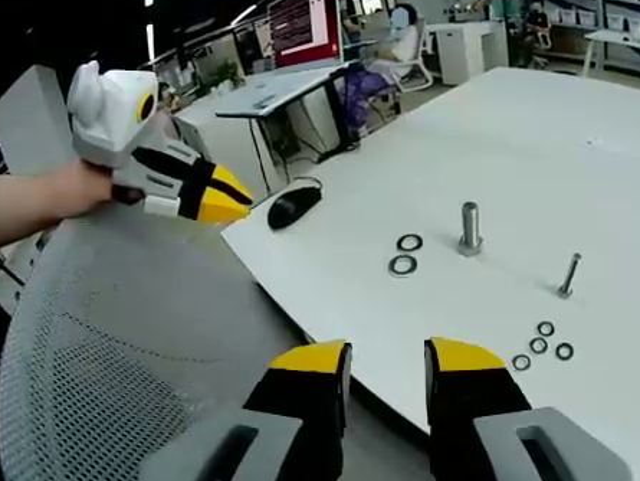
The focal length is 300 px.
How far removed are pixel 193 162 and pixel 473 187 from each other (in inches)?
15.66

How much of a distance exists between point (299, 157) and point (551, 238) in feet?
7.791

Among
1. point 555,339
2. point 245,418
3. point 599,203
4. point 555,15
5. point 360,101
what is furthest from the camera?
point 555,15

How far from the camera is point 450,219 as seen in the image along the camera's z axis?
15.61 inches

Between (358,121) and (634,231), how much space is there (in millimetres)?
1989

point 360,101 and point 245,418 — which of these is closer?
point 245,418

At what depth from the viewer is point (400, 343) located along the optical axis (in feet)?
0.953

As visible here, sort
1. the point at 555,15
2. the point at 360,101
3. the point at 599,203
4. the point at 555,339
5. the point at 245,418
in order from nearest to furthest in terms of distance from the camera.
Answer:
1. the point at 245,418
2. the point at 555,339
3. the point at 599,203
4. the point at 360,101
5. the point at 555,15

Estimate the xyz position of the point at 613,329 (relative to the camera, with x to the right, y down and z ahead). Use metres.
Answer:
(0.279, 0.102, 0.186)

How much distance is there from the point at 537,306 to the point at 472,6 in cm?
506.5

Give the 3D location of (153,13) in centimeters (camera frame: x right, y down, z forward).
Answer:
(-320.8, -372.4, 363.0)

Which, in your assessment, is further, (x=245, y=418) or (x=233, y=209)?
(x=233, y=209)

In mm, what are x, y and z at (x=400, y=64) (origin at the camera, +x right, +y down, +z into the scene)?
(577, -1350, 1994)

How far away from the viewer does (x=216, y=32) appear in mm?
4311

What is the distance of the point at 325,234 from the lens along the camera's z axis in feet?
1.546

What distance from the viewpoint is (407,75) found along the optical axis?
7.141ft

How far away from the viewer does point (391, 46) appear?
1.986 m

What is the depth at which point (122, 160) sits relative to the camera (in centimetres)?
20.9

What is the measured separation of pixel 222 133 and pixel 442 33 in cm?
281.6

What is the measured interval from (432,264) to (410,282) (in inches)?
1.48

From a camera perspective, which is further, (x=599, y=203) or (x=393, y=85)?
(x=393, y=85)

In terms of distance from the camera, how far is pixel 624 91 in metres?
0.499

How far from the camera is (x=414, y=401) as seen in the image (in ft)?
0.783
